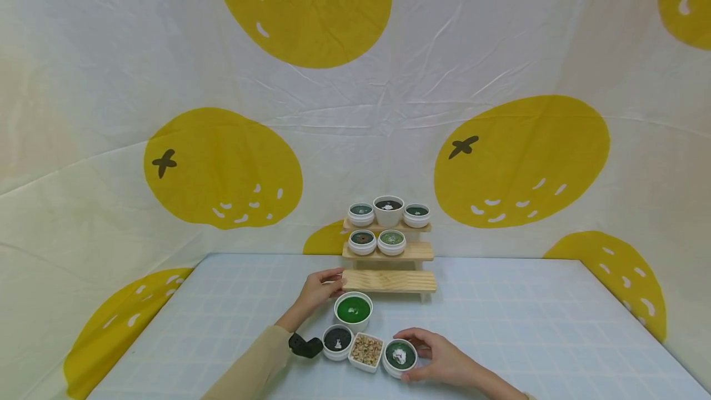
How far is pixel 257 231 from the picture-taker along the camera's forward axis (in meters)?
0.674

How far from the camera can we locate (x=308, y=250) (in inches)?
28.01

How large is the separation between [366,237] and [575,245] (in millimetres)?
522

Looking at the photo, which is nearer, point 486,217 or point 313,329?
point 313,329

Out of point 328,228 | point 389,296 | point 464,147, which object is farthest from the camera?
point 328,228

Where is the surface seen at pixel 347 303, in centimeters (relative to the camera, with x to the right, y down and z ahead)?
(-1.9, 23.8, 52.5)

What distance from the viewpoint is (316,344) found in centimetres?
44.6

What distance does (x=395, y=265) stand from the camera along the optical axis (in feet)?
2.188

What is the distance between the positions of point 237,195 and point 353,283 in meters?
0.345

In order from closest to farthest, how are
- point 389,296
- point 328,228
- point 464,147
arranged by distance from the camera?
point 464,147
point 389,296
point 328,228

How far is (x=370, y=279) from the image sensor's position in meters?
0.558

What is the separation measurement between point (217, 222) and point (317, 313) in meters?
0.351

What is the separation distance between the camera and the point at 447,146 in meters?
0.516

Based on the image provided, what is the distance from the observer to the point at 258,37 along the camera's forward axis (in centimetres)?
41.4

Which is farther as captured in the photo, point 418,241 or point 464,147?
point 418,241

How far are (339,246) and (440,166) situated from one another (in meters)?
0.342

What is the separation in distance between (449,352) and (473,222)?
12.82 inches

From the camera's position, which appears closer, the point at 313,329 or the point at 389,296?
the point at 313,329

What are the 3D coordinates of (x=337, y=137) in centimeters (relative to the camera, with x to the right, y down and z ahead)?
(-3.8, -13.7, 51.4)

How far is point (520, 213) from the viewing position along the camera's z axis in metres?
0.597

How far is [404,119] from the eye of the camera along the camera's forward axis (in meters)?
0.493

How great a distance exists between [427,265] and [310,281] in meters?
0.312

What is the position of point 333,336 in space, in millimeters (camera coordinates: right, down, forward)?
(-43, 286, 480)
